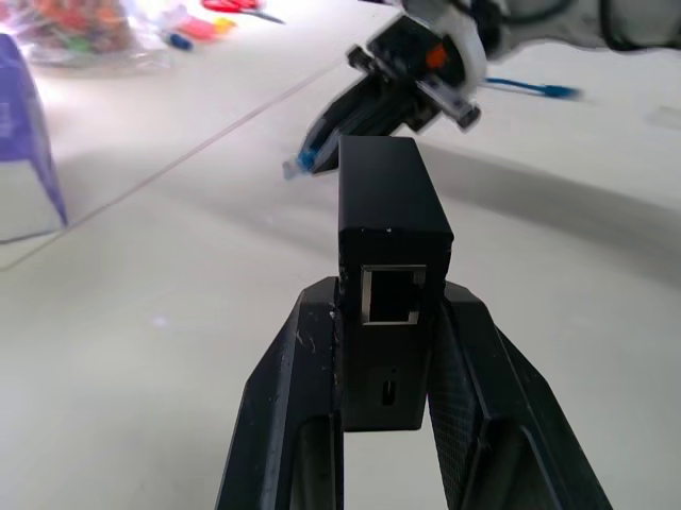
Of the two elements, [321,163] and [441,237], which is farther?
[321,163]

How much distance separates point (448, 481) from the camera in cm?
7.4

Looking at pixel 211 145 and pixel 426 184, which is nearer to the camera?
pixel 426 184

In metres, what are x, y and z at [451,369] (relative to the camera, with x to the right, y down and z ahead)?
(0.019, 0.019, 0.071)

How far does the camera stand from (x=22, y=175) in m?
0.231

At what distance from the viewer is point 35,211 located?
0.247 m

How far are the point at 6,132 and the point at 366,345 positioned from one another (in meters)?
0.252

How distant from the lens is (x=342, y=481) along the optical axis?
64 millimetres

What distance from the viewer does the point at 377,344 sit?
3.29 inches

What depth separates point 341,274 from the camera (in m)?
0.079

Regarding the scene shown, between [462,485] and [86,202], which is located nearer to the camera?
[462,485]

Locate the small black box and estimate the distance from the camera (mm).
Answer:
(389, 250), 75 mm

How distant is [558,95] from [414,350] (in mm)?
446

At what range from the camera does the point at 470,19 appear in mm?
240

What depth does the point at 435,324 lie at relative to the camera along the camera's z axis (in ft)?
0.265

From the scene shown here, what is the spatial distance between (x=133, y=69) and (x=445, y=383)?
50.3cm

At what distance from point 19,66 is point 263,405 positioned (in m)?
0.325

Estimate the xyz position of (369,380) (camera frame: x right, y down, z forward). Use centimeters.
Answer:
(0.6, 2.6, 8.8)
